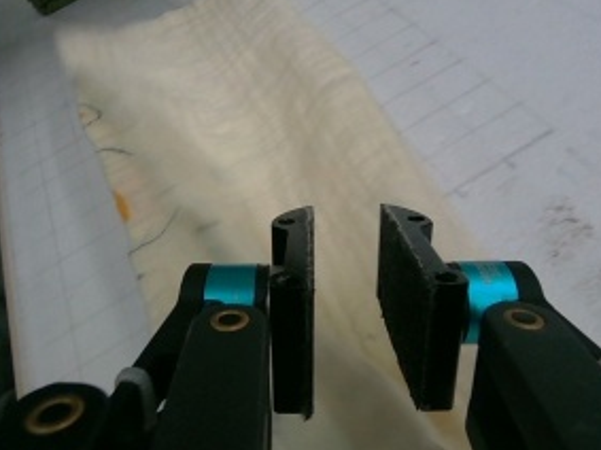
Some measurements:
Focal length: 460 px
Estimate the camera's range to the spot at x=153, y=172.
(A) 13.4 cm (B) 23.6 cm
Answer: B
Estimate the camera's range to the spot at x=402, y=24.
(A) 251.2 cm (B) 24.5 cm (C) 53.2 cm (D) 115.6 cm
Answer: B
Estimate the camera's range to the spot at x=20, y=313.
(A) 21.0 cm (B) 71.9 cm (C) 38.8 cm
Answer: A
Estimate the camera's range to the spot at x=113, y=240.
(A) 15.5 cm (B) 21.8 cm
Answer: B
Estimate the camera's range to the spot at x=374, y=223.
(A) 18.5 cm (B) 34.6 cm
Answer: A
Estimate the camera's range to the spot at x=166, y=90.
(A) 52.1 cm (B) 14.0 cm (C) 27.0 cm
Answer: C
